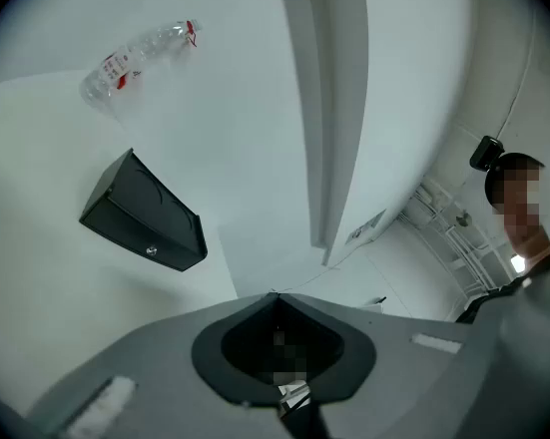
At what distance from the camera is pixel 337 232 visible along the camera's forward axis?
3.618 ft

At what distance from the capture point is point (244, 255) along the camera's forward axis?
3.526ft

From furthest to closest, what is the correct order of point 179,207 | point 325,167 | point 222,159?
point 325,167 → point 222,159 → point 179,207

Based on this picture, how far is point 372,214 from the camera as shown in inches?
47.39

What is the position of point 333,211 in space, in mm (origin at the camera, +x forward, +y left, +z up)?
(992, -403, 59)

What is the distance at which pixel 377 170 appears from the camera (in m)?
0.716

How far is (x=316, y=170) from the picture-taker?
75.3 centimetres

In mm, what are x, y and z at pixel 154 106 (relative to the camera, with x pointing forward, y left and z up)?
(289, 330, 313)

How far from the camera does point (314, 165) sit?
72.0 centimetres

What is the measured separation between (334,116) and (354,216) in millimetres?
715

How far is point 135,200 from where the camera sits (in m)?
0.184

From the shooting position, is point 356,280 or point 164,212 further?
point 356,280

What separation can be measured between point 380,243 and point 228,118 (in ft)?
7.736

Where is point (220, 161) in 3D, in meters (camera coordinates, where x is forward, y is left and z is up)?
(0.510, 0.199, 0.213)

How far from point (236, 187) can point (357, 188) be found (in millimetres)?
623

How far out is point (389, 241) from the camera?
6.212 feet

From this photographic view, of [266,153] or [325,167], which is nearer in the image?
[266,153]

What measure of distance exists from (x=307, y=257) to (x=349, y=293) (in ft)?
2.527

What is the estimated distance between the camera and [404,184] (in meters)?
1.101

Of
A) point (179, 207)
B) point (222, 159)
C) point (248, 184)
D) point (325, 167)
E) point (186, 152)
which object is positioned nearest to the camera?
point (179, 207)

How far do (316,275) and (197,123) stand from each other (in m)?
2.022

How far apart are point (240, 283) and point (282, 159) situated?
51.12 inches
